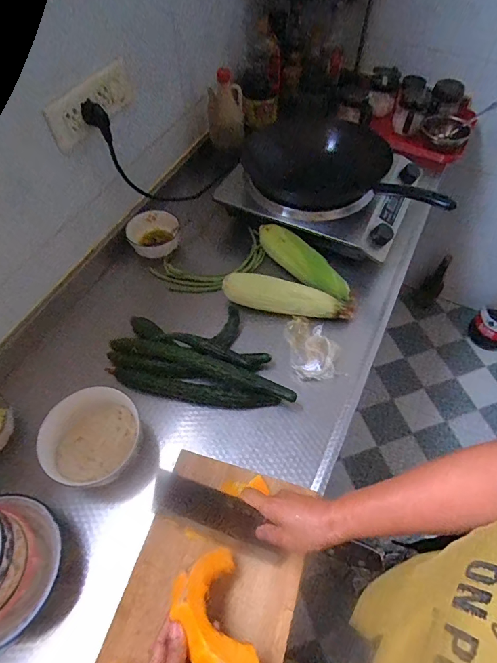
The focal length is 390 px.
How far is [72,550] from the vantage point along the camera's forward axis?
1.875 feet

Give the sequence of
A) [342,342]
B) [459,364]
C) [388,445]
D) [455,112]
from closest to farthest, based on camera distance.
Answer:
[342,342]
[455,112]
[388,445]
[459,364]

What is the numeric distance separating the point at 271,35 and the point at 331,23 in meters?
0.213

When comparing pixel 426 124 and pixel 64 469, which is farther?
pixel 426 124

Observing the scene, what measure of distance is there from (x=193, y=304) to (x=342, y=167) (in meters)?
0.584

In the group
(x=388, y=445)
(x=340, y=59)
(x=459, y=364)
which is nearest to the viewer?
(x=340, y=59)

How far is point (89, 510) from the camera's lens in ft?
1.953

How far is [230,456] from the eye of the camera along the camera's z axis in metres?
0.633

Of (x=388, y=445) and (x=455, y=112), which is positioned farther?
(x=388, y=445)

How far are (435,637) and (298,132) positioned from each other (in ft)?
3.888

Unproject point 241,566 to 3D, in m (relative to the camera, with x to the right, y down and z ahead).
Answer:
(-0.010, 0.318, 0.529)

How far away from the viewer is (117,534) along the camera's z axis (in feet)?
1.945

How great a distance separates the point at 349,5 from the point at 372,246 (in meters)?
0.890

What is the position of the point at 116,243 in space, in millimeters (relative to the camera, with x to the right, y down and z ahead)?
(-279, -185, 821)

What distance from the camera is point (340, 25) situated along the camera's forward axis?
44.45 inches

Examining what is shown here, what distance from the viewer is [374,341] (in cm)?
76.0

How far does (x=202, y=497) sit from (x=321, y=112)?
1.075 m

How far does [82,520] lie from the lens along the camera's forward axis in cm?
58.9

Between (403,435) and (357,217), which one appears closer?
(357,217)

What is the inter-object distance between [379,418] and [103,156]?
1219 mm

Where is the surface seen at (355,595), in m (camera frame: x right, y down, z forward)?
(0.311, 0.770, 1.140)

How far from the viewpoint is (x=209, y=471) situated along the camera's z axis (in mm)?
594

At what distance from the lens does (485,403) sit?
4.779 ft
